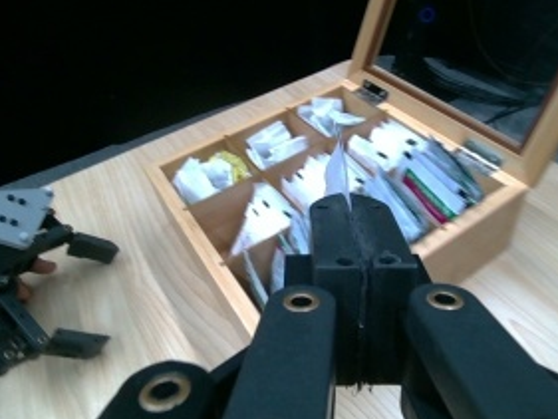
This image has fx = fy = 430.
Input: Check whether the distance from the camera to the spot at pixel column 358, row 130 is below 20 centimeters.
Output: No.
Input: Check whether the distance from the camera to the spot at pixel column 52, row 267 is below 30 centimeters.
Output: No.
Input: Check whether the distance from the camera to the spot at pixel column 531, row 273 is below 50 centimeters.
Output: Yes.
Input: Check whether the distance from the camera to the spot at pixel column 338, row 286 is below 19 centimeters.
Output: Yes.
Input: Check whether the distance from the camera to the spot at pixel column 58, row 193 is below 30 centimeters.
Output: No.
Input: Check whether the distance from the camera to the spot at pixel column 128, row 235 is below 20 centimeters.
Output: No.
